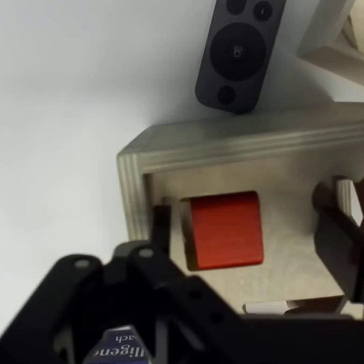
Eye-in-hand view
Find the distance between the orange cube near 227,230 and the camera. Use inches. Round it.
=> Roughly 7 in
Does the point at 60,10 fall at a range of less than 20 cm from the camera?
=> No
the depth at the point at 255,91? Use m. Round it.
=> Roughly 0.28 m
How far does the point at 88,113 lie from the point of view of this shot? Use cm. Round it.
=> Roughly 29 cm
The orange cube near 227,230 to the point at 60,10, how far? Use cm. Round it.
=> Roughly 21 cm
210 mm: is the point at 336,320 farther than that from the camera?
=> No
